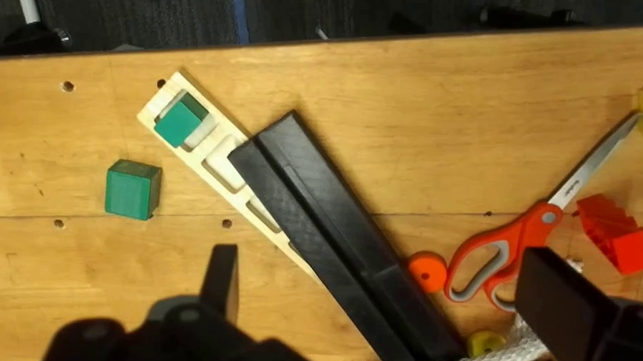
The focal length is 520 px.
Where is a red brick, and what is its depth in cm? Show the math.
Position in the image: (615, 234)
Edge pixels: (598, 248), (632, 217)
Apparent size = sqrt((632 - 598)^2 + (248 - 217)^2) = 46 px
Physical size: about 3.1 cm
Depth = focal length * physical size / apparent size = 520 * 3.1 / 46 = 35.0 cm
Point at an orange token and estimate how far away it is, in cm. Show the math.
Position in the image: (428, 273)
Edge pixels: (417, 252), (443, 288)
Apparent size = sqrt((443 - 417)^2 + (288 - 252)^2) = 44 px
Physical size: about 4.0 cm
Depth = focal length * physical size / apparent size = 520 * 4.0 / 44 = 47.3 cm
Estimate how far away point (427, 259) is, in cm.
44.4
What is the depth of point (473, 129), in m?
0.404
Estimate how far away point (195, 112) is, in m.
0.414
